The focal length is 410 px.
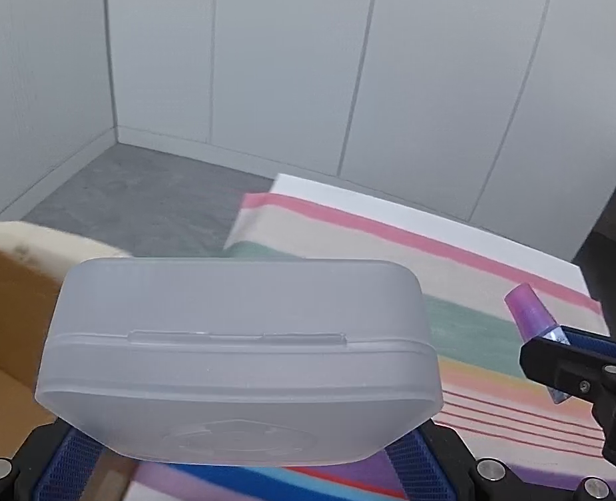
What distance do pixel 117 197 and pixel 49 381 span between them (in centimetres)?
133.4

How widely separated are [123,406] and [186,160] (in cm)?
149.6

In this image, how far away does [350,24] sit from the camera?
1034 millimetres

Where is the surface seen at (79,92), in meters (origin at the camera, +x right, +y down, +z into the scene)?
(-0.767, -0.568, 1.186)

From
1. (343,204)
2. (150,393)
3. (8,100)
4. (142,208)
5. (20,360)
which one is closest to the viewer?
(150,393)

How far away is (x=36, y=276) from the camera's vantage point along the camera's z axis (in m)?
0.199

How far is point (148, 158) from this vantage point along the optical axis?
144.1 centimetres

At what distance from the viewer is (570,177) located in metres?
1.096

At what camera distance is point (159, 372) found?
63 mm

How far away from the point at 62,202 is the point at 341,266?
1386 mm

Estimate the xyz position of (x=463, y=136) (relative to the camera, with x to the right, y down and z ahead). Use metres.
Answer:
(0.480, -0.344, 1.150)

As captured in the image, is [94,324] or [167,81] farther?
[167,81]

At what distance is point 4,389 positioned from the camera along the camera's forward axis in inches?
12.66

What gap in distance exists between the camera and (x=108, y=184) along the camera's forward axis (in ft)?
4.219

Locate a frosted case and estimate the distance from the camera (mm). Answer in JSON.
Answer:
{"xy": [238, 362], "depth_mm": 66}

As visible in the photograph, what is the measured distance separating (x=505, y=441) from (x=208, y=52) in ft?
4.216

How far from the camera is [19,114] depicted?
950mm

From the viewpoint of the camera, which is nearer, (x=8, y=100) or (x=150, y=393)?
(x=150, y=393)
